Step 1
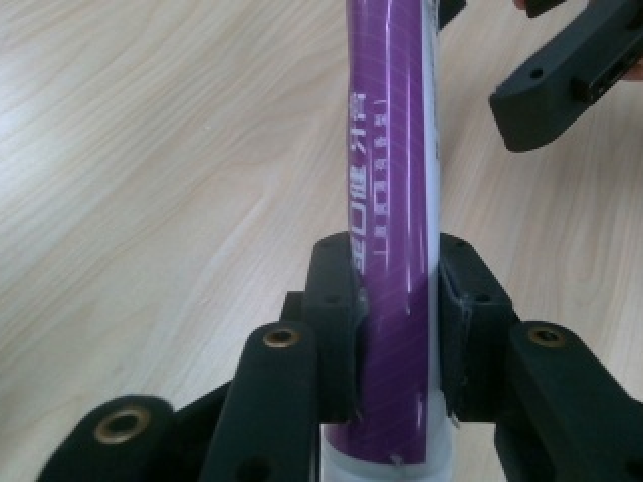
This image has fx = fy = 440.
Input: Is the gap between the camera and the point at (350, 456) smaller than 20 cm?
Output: yes
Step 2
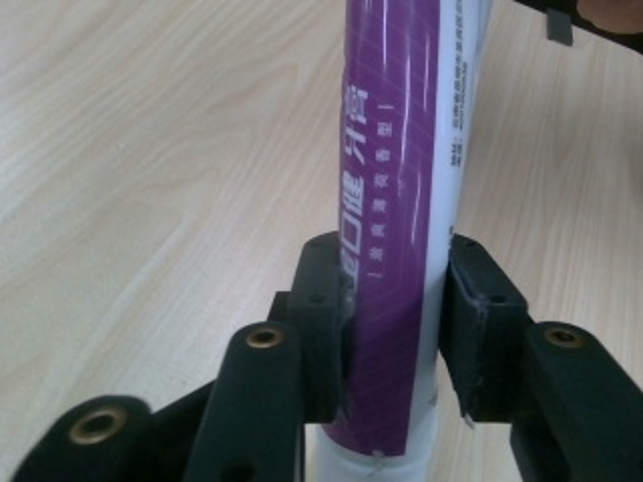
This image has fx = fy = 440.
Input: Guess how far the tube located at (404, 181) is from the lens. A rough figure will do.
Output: 8 cm
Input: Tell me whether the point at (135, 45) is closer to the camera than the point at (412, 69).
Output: no
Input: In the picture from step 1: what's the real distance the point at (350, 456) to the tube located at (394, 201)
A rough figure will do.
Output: 5 cm
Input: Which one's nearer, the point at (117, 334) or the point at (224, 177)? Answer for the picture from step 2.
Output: the point at (117, 334)
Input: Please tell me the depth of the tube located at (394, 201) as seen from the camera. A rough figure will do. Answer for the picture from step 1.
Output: 8 cm
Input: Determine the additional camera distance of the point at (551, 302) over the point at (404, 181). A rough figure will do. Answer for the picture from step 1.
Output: 12 cm
